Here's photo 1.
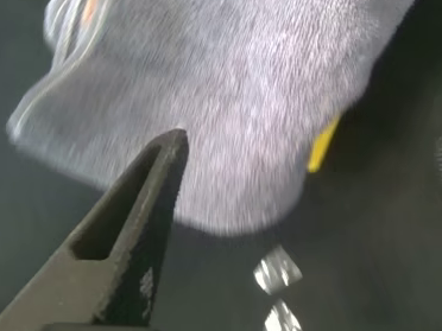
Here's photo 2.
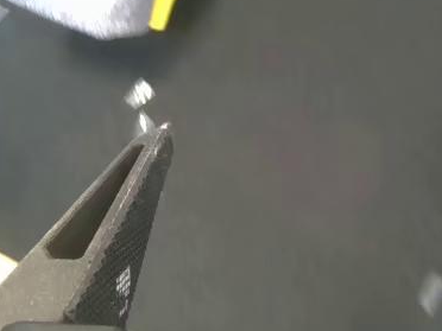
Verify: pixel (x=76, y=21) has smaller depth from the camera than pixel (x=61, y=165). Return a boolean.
true
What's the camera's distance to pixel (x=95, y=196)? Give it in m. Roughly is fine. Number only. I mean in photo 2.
0.10
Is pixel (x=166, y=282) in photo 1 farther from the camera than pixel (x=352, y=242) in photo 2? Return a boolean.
false
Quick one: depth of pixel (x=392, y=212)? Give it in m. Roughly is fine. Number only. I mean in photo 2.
0.33
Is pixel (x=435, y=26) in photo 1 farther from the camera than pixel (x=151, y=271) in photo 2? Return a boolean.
false
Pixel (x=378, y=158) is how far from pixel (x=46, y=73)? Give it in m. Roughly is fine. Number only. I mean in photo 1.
0.29
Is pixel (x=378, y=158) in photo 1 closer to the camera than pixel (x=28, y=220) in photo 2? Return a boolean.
true
